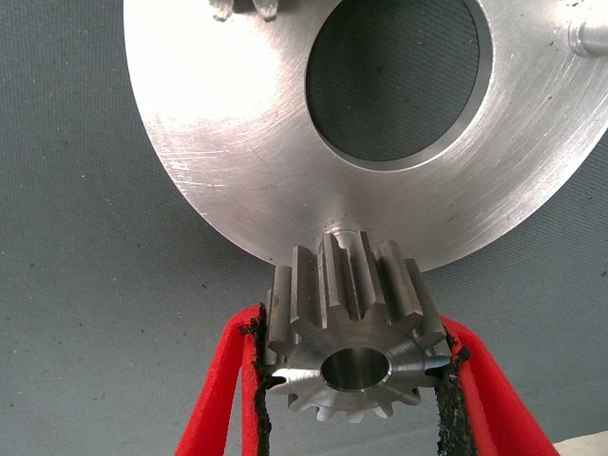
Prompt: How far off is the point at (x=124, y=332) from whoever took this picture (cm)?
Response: 14.5

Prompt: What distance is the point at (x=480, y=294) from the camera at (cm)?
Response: 15.6

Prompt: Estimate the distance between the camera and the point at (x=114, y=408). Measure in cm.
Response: 17.1

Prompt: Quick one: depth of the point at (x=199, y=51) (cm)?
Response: 9.1

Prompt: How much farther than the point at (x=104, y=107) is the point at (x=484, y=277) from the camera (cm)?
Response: 5.2

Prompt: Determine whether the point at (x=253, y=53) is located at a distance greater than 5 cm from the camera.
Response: Yes

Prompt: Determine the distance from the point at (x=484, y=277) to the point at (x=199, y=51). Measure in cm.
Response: 13.2

